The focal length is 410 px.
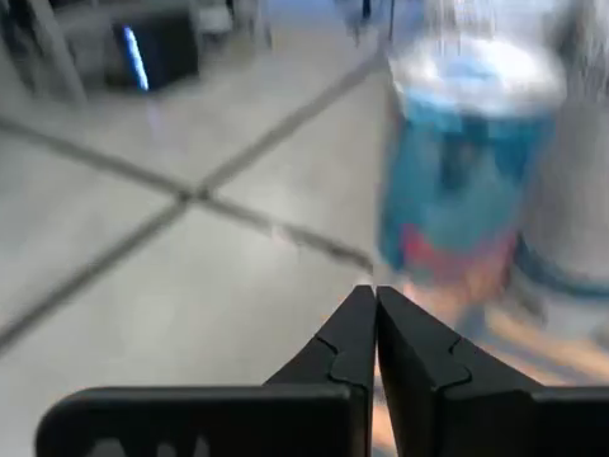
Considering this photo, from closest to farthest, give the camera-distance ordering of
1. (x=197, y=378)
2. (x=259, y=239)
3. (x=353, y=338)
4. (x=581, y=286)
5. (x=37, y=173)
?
1. (x=353, y=338)
2. (x=581, y=286)
3. (x=197, y=378)
4. (x=259, y=239)
5. (x=37, y=173)

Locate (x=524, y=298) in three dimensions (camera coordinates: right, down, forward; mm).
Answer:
(110, 35, 196)

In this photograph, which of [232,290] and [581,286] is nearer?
[581,286]

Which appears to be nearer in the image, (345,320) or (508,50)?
(345,320)

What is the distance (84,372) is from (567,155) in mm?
1461

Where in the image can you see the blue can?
(466, 165)

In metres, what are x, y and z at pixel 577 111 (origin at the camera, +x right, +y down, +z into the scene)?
(0.093, -0.040, 0.133)

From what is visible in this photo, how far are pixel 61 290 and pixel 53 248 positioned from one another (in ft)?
0.919

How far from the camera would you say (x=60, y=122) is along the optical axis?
269.5 cm

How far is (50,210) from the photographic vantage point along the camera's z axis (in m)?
1.978

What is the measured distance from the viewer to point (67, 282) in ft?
5.237

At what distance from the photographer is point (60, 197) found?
80.58 inches

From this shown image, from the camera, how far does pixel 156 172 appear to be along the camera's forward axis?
2.141 metres

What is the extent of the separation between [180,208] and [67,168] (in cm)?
80.7

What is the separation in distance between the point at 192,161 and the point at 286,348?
126.9cm

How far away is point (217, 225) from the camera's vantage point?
1.786m

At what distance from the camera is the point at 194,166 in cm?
215.6

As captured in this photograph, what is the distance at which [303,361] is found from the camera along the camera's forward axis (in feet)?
0.215
